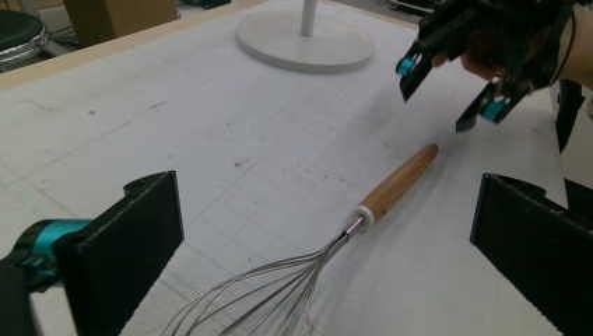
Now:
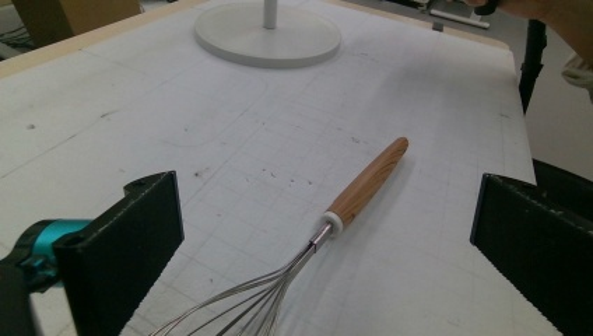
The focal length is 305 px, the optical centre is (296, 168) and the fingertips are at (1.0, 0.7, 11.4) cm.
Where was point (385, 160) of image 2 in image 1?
[415, 163]
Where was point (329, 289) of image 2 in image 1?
[359, 276]
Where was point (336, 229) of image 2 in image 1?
[367, 223]
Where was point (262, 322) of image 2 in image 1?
[297, 300]
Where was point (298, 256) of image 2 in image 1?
[332, 243]
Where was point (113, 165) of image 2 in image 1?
[163, 151]
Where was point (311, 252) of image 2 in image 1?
[343, 241]
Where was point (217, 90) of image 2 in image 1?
[256, 90]
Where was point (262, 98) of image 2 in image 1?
[298, 100]
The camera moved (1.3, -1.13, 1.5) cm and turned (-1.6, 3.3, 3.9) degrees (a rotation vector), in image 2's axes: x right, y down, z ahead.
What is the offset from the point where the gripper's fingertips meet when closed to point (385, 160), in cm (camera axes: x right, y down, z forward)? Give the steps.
Same point in image 1: (415, 163)
Lens distortion: small
Corrected for the turn = (415, 163) rotated by (1.6, -3.3, -3.9) degrees = (394, 147)
Shift in y = 147 − 160 = -13 px
Pixels from centre = 147 − 168 = -21 px
Depth = (focal length × move down − pixels from centre × move ahead) / shift = (305 × (-1.13) − (-21) × 1.5) / (-13) = (-344.65 − (-31.5)) / (-13) = -313.15 / (-13) = 24.1 cm
Right of the camera = (x − centre x) × depth / focal length = (385 − 296) × 24.1 / 305 = 7.0 cm
Down from the camera = (y − centre y) × depth / focal length = (160 − 168) × 24.1 / 305 = -0.6 cm
From the fingertips = (right, down, depth) − fingertips = (7.0, -0.6, 24.1) − (1.0, 0.7, 11.4) = (6.0, -1.3, 12.7) cm
Is that point where the fingertips would close? no
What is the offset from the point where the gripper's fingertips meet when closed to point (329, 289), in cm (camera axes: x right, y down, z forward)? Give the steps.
Same point in image 1: (359, 276)
Lens distortion: small
Corrected for the turn = (359, 276) rotated by (1.6, -3.3, -3.9) degrees = (347, 262)
Shift in y = 262 − 289 = -27 px
Pixels from centre = 262 − 168 = 94 px
Depth = (focal length × move down − pixels from centre × move ahead) / shift = (305 × (-1.13) − 94 × 1.5) / (-27) = (-344.65 − 141) / (-27) = -485.65 / (-27) = 18.0 cm
Right of the camera = (x − centre x) × depth / focal length = (329 − 296) × 18.0 / 305 = 1.9 cm
Down from the camera = (y − centre y) × depth / focal length = (289 − 168) × 18.0 / 305 = 7.1 cm
From the fingertips = (right, down, depth) − fingertips = (1.9, 7.1, 18.0) − (1.0, 0.7, 11.4) = (0.9, 6.4, 6.6) cm
Is that point where the fingertips would close? no
